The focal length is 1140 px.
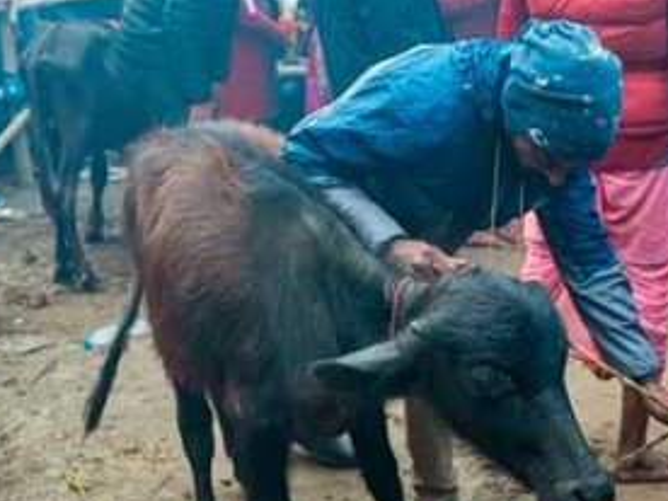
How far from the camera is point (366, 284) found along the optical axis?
323cm

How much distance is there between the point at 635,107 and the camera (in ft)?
13.6

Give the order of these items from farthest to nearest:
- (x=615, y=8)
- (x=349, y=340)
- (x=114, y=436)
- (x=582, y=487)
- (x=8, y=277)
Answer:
1. (x=8, y=277)
2. (x=114, y=436)
3. (x=615, y=8)
4. (x=349, y=340)
5. (x=582, y=487)

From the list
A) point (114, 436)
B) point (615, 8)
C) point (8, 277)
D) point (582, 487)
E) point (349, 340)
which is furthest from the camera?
point (8, 277)

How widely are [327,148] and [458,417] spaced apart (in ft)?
2.87

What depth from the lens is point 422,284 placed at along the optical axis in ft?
10.2

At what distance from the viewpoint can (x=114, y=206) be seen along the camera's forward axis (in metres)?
8.46

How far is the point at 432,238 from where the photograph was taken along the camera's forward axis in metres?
3.58

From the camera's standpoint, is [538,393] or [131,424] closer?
[538,393]

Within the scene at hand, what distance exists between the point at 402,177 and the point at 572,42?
2.08ft

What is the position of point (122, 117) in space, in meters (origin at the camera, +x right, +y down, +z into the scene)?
(-1.30, -0.82, 7.09)

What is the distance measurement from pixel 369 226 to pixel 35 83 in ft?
14.5

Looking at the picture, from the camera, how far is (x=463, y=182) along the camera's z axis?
11.2 feet

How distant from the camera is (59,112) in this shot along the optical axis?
708cm

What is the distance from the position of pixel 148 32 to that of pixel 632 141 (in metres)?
3.49

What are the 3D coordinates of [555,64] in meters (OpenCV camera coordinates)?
(0.60, -0.50, 3.04)

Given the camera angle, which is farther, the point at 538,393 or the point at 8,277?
the point at 8,277

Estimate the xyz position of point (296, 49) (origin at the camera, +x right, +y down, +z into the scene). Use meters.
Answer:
(-0.30, -1.64, 9.29)

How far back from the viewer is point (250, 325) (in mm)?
3304

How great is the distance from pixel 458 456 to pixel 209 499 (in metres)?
1.18

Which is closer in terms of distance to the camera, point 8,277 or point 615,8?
point 615,8

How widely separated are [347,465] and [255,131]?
4.89ft

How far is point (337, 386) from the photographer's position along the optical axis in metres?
2.88
